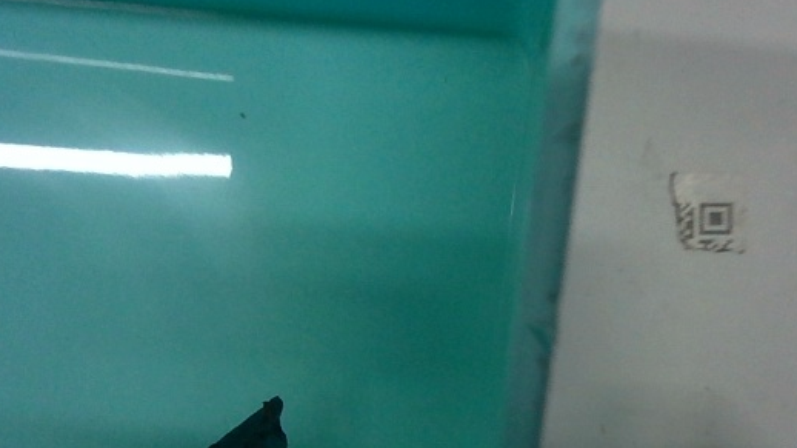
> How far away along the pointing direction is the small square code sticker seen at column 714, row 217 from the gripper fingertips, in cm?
6.4
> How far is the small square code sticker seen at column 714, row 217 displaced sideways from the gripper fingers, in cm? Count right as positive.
+4.7
